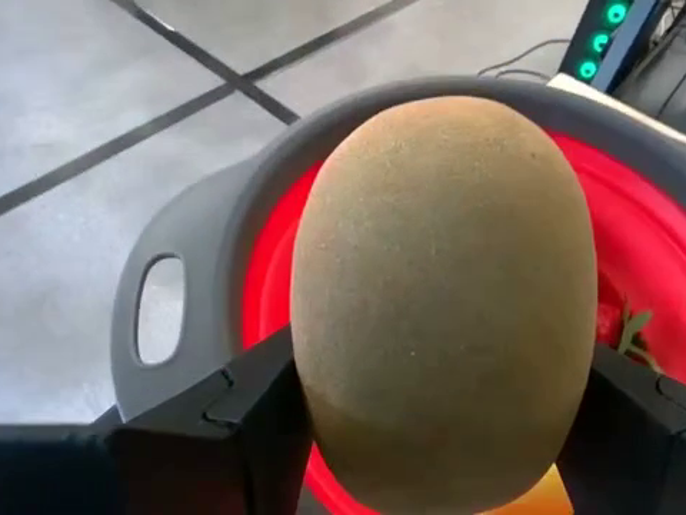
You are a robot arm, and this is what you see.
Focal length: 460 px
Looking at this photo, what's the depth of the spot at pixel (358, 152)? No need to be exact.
Approximately 7 cm.
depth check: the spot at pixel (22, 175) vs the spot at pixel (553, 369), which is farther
The spot at pixel (22, 175).
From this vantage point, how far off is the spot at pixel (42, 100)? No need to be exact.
Approximately 177 cm.
